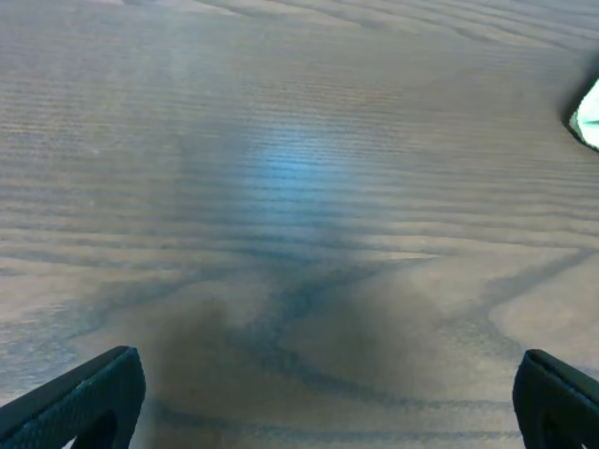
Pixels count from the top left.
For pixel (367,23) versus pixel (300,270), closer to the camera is pixel (300,270).
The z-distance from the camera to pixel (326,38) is 11.0 inches.
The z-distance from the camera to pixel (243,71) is 10.0 inches.
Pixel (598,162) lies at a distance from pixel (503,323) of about 6.1 inches.
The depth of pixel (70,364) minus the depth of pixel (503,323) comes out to -1.5 inches.
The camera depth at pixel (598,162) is 10.6 inches.
